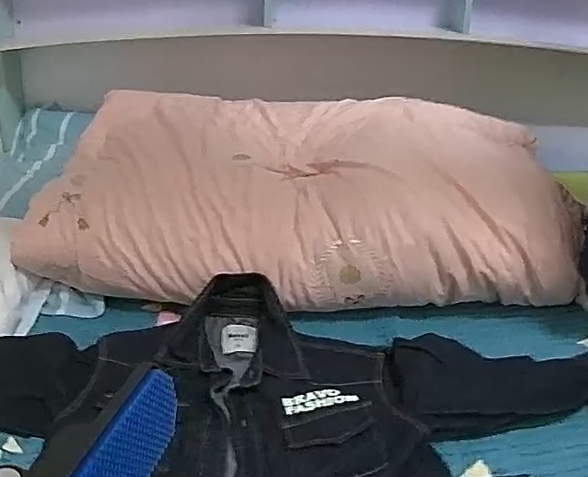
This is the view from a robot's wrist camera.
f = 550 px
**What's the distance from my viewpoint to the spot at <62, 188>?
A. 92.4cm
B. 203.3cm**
A.

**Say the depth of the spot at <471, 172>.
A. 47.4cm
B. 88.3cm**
B.

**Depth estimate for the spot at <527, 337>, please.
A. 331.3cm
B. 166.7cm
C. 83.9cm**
C.

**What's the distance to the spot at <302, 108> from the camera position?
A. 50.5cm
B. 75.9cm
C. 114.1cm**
C.

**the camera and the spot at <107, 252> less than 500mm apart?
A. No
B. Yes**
A.

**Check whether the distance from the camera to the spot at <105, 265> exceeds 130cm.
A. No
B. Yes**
A.

